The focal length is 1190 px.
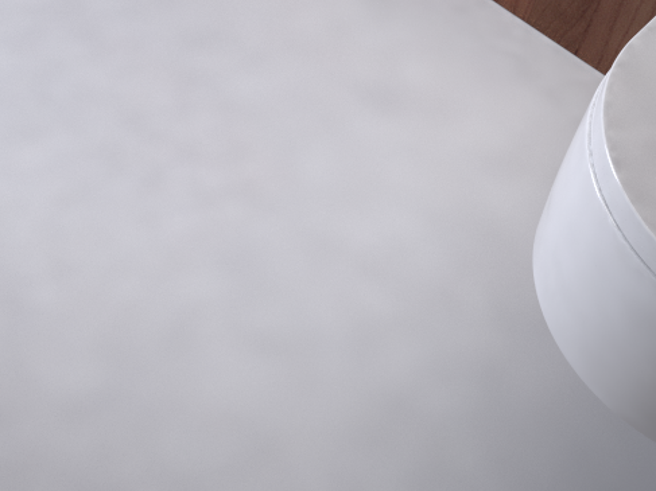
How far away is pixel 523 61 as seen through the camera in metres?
1.46

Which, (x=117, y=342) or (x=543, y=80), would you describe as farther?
(x=543, y=80)

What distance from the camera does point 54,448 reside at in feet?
3.60

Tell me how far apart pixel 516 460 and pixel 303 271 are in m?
0.28

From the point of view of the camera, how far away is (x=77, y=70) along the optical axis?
1.35m

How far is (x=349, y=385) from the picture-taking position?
1.18 m

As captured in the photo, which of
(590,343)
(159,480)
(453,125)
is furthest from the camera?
(453,125)

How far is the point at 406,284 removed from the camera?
1.26 metres

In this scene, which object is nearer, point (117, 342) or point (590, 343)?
point (590, 343)

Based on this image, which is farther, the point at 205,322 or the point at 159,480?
the point at 205,322

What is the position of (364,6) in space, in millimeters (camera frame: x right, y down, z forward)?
(45, -297, 1476)

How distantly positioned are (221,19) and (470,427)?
58 centimetres

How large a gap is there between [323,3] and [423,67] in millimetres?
152

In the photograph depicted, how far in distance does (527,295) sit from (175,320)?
37 cm

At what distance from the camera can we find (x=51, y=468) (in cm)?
109

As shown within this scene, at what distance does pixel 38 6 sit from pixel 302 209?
0.42 m

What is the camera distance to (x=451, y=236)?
1.30 m

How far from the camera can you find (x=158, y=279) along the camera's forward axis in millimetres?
1214

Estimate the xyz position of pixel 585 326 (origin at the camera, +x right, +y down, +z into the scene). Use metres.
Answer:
(0.18, 0.06, 0.89)

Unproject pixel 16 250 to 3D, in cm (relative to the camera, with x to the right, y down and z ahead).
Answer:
(-32, 1, 121)

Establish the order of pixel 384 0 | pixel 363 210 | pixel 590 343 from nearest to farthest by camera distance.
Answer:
pixel 590 343, pixel 363 210, pixel 384 0

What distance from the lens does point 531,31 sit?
149 centimetres

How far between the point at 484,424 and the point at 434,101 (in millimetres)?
406
